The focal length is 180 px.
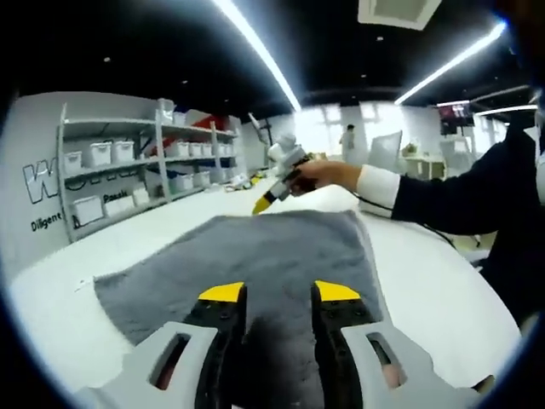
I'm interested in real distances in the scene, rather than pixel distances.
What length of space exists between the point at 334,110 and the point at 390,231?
20.908 ft

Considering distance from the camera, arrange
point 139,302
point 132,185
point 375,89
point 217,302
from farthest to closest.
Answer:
point 375,89
point 132,185
point 139,302
point 217,302

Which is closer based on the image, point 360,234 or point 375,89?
point 360,234

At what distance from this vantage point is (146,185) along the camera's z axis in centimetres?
239.1

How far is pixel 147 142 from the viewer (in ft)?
7.80

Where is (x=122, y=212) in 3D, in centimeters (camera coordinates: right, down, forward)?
(-186.7, 11.3, 162.0)

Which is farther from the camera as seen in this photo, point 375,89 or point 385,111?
point 385,111

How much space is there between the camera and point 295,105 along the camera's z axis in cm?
488.3

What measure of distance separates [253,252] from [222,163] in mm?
4679

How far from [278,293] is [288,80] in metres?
4.69

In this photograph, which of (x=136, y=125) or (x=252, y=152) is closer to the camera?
(x=136, y=125)

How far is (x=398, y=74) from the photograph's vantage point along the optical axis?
9.628 ft

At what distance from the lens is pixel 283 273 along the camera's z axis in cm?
18.4

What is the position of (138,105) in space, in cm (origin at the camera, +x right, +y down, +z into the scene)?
(-235.2, -168.1, 209.3)

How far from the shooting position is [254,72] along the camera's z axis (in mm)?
2998

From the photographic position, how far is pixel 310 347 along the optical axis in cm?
9.4

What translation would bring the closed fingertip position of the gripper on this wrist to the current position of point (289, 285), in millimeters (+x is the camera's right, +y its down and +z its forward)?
(16, 29, 37)

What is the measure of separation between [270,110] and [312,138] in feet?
5.60

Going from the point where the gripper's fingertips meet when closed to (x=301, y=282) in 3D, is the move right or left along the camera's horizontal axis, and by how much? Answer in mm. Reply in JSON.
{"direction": "right", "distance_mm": 28}

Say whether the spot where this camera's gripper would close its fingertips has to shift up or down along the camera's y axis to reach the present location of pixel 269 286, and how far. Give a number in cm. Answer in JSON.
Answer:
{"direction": "down", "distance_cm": 3.2}

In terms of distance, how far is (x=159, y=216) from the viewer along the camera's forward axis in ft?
2.17

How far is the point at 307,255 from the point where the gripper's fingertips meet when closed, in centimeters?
9.4

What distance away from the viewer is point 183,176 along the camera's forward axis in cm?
276.6

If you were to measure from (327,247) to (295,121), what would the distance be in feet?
20.70

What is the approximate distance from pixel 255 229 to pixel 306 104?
6.19 m

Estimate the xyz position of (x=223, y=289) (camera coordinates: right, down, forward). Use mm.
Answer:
(-33, 54, 101)

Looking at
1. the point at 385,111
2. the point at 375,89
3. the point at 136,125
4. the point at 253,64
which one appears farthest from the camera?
the point at 385,111
